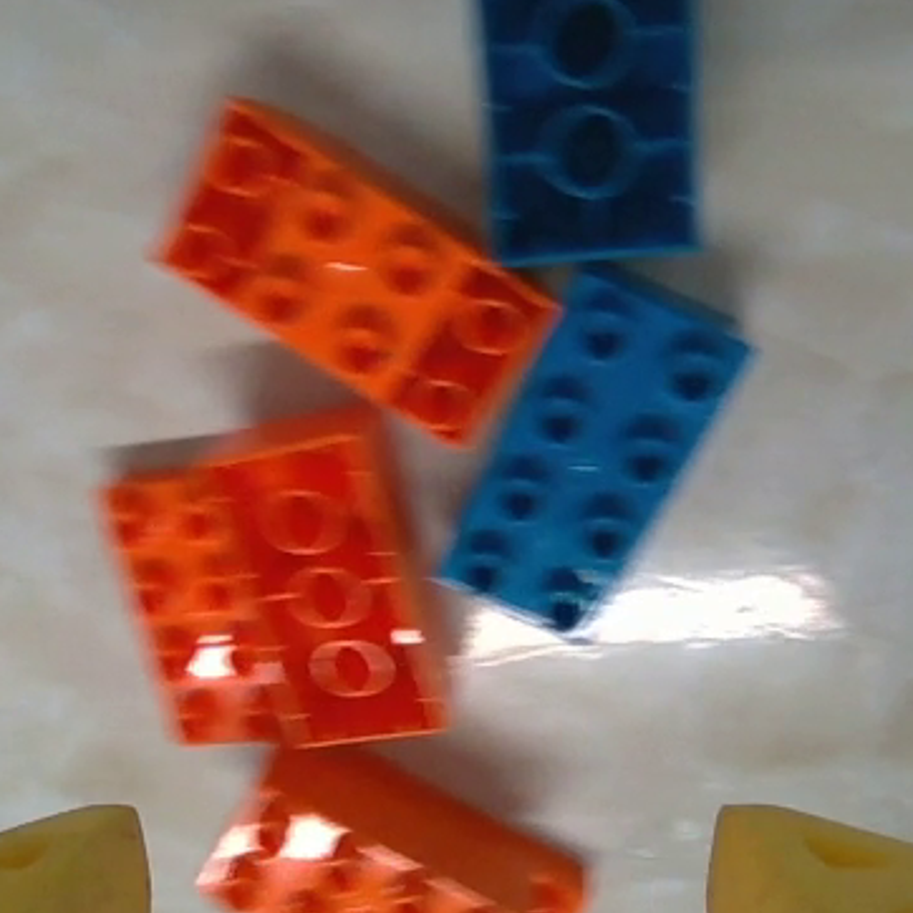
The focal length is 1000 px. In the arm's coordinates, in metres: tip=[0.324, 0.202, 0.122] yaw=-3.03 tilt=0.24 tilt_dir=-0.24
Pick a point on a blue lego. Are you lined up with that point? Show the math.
Blue lego: pixel (636, 369)
Going straight down, the gripper lands at: (535, 503)
Gap right in the image ≈ 0.016 m
Gap up in the image ≈ 0.024 m
Image right, in the arm's axes = (cos(yaw), sin(yaw)) = (cos(-3.03), sin(-3.03)) = (-0.994, -0.111)
Image up, in the arm's axes = (-sin(yaw), cos(yaw)) = (0.111, -0.994)
Move = gap right * image right + gap up * image up = 0.016 * (-0.994, -0.111) + 0.024 * (0.111, -0.994) = (-0.013, -0.026) m
Target = tip + move = (0.324, 0.202) + (-0.013, -0.026) = (0.311, 0.176) m
Length of the move = sqrt((-0.013)^2 + (-0.026)^2) = 0.029 m
Lined up (within 0.02 m)? 0.029 >= 0.02, so no
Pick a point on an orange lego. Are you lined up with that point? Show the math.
Orange lego: pixel (356, 858)
Going straight down, the gripper lands at: (535, 503)
Gap right in the image ≈ -0.032 m
Gap up in the image ≈ -0.076 m
Image right, in the arm's axes = (cos(yaw), sin(yaw)) = (cos(-3.03), sin(-3.03)) = (-0.994, -0.111)
Image up, in the arm's axes = (-sin(yaw), cos(yaw)) = (0.111, -0.994)
Move = gap right * image right + gap up * image up = -0.032 * (-0.994, -0.111) + (-0.076) * (0.111, -0.994) = (0.023, 0.079) m
Target = tip + move = (0.324, 0.202) + (0.023, 0.079) = (0.347, 0.281) m
Length of the move = sqrt(0.023^2 + 0.079^2) = 0.082 m
Lined up (within 0.02 m)? 0.082 >= 0.02, so no
